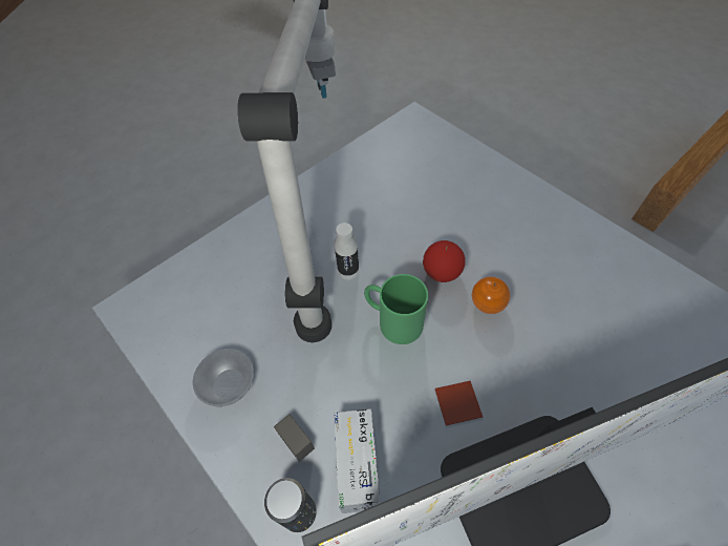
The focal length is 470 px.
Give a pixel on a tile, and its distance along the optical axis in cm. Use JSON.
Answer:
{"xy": [458, 402], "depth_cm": 80.2}

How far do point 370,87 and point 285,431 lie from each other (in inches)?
80.47

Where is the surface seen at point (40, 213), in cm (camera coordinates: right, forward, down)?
(-134.8, 197.2, -24.7)

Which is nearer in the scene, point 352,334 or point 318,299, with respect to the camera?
point 318,299

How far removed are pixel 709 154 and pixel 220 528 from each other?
212.6cm

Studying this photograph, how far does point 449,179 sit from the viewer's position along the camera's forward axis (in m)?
1.102

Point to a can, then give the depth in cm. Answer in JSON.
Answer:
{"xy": [290, 505], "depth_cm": 60.4}

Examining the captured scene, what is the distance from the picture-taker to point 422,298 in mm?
842

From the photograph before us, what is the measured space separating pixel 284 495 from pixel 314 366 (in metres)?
0.267

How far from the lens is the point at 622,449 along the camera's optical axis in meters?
0.752

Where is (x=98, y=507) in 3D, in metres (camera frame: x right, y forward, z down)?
(-0.750, 1.340, 0.662)

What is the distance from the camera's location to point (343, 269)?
92.4 cm

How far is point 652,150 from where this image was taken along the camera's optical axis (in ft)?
6.797

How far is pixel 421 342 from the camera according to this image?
870 millimetres

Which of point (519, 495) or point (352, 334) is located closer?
point (519, 495)

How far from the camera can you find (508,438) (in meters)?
0.759

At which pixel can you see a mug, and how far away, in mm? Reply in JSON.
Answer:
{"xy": [401, 301], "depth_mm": 897}

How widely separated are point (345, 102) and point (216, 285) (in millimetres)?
1641

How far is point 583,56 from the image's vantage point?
2.492 meters

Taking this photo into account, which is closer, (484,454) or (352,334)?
(484,454)

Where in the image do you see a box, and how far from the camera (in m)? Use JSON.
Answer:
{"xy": [356, 461], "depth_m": 0.684}
